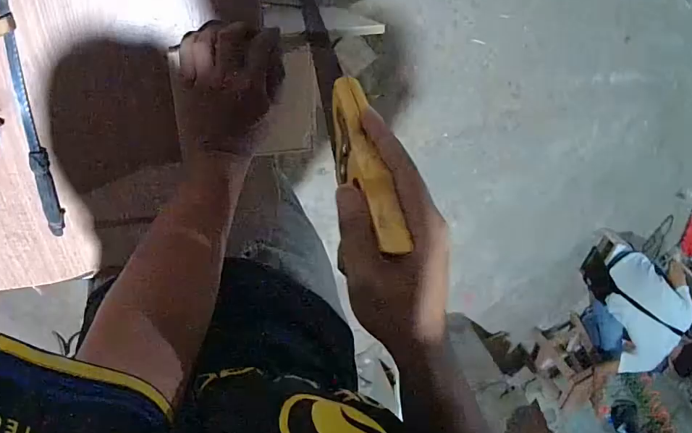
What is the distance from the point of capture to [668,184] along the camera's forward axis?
2378 millimetres

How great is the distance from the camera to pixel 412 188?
0.278 meters

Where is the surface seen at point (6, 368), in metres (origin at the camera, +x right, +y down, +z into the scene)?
(-0.180, 0.085, 0.179)

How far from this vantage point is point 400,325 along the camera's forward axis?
0.267m

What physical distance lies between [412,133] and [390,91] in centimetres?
18.0

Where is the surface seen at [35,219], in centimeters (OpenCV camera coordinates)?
(-37.9, 0.4, 45.3)

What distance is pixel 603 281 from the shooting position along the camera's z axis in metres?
2.157

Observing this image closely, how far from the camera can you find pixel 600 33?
5.041ft

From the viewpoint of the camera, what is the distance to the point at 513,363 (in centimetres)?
261.8

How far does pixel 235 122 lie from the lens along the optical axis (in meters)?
0.409

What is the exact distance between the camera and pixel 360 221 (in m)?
0.275

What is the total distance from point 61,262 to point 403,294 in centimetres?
46.8

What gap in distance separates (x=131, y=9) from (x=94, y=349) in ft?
1.082

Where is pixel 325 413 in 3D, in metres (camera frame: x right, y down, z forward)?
(-0.009, 0.125, 0.264)

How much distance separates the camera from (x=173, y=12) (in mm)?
391
